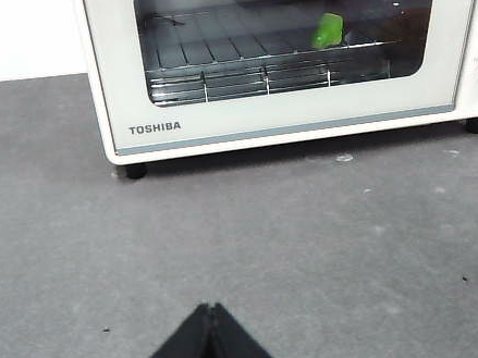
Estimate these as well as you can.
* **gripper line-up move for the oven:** right: 6 cm / up: 5 cm
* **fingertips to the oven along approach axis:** 30 cm
